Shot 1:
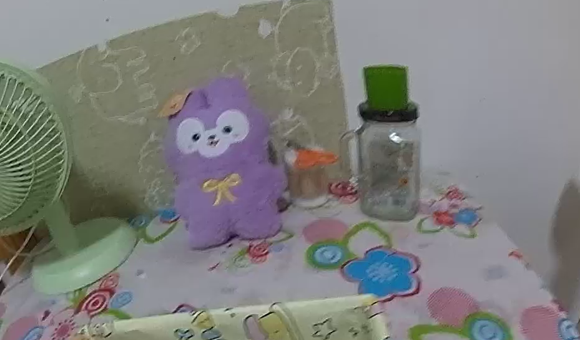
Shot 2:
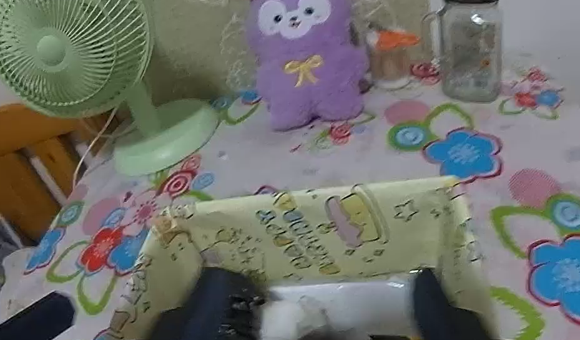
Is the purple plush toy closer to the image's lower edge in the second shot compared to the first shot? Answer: no
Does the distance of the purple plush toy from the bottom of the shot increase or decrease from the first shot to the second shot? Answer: increase
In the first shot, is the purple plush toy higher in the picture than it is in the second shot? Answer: no
